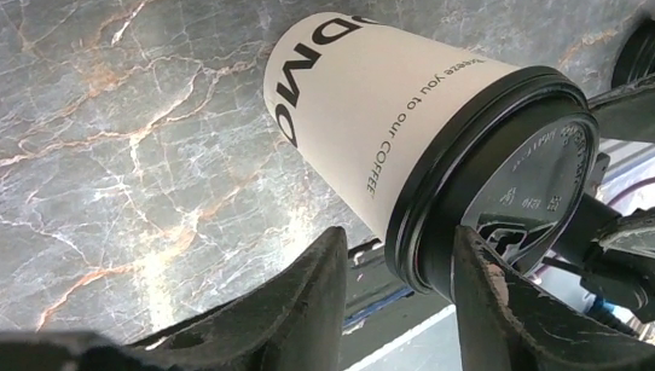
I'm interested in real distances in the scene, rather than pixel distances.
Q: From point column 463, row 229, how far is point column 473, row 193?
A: Roughly 1.3cm.
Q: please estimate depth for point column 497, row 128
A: Depth: 14.4cm.
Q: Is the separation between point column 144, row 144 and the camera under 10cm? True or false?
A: false
